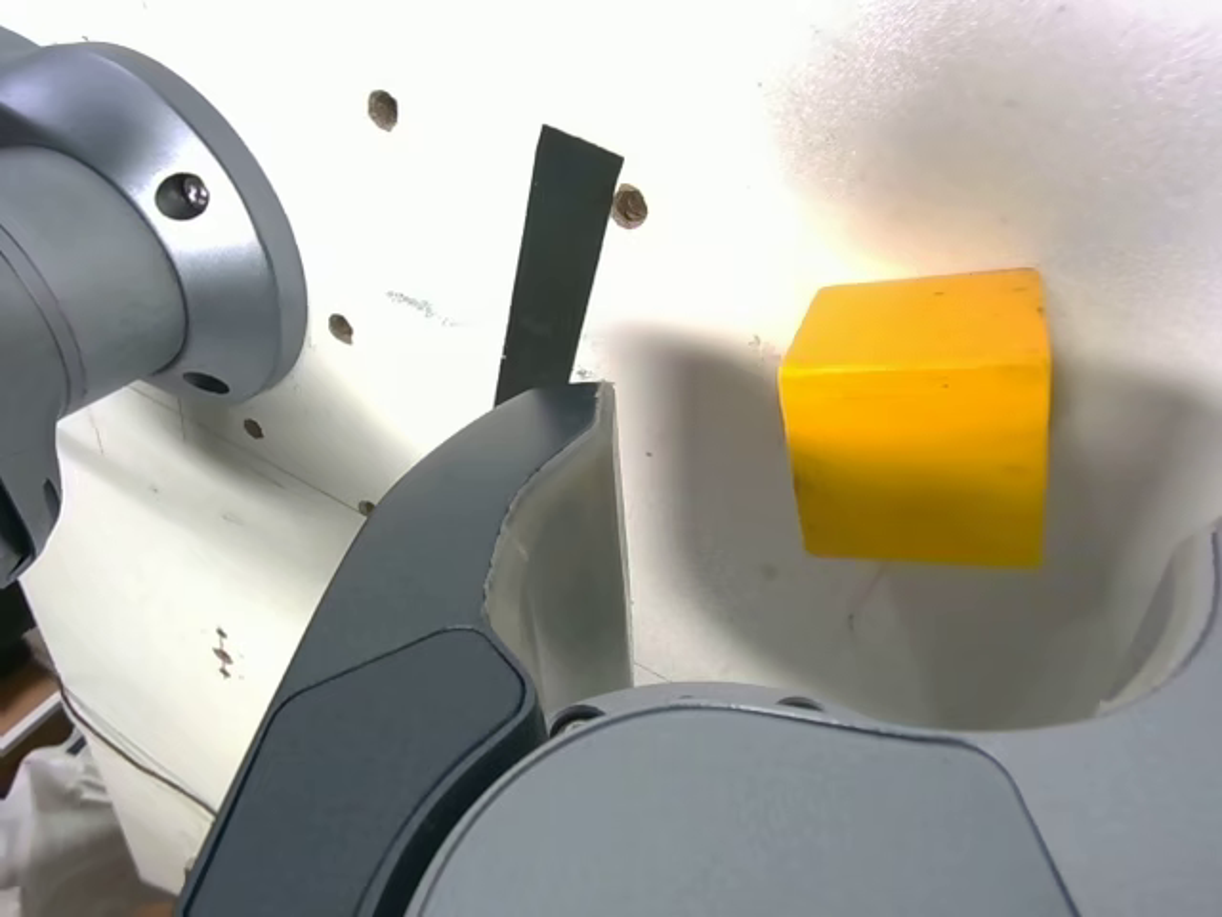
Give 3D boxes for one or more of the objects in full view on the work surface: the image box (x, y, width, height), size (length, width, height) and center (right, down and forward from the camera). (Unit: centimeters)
1. yellow cube: [779, 269, 271, 298], [4.0, 3.9, 4.0], [5.8, -0.9, 13.9] cm

